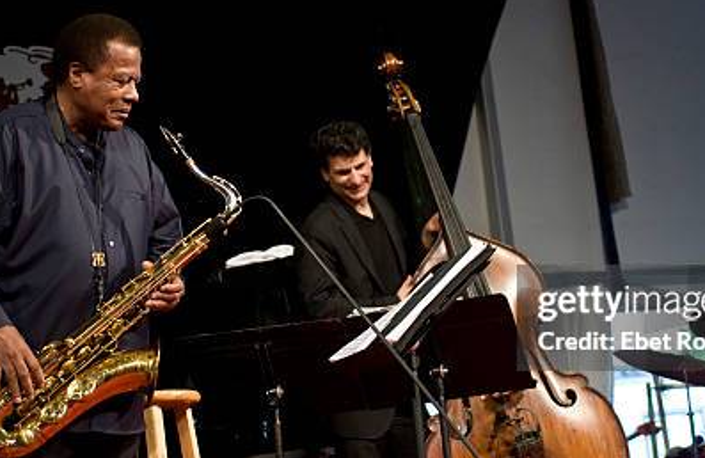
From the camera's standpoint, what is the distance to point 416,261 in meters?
4.99

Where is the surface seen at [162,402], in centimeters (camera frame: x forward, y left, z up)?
(389, 59, -53)

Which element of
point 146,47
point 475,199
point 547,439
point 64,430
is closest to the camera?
point 64,430

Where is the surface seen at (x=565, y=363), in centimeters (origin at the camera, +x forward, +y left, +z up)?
(459, -79, -50)

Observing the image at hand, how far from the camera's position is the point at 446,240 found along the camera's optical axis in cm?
358

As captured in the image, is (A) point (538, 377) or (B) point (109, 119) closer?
(B) point (109, 119)

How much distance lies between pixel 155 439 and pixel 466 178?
11.6 ft

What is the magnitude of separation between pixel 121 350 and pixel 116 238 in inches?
10.8

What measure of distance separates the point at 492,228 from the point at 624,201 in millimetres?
858

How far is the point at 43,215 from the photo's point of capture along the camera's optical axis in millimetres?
2985

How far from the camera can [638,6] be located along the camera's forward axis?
765cm

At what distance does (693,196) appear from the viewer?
7.57 metres

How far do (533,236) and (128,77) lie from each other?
4.22m

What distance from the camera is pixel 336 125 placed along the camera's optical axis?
450cm

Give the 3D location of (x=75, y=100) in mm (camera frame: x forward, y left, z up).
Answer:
(3101, 684, 319)

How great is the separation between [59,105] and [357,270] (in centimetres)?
155

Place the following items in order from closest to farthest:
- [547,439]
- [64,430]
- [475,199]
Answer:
1. [64,430]
2. [547,439]
3. [475,199]

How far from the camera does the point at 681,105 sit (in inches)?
301

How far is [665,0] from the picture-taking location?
773cm

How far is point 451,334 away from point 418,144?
3.98ft

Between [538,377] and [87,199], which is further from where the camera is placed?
[538,377]

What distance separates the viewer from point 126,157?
10.5ft
